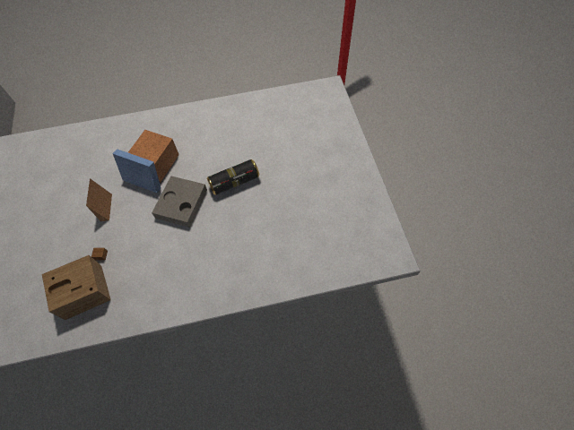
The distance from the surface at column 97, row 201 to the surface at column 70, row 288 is 0.24 m.
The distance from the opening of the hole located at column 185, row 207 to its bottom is 0.02 m.
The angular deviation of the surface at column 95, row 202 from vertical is 15°.
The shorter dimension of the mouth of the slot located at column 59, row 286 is 0.02 m.
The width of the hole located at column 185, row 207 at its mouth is 0.03 m.
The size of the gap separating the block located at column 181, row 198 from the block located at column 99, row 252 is 0.14 m.
